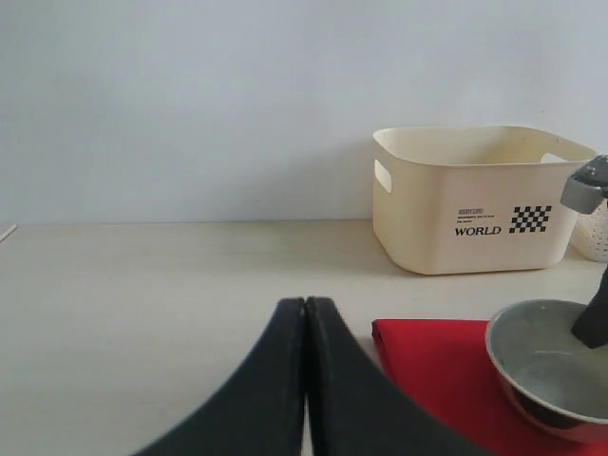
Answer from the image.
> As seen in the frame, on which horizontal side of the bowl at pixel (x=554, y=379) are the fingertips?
Left
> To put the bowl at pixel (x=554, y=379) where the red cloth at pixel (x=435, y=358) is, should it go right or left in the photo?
Left
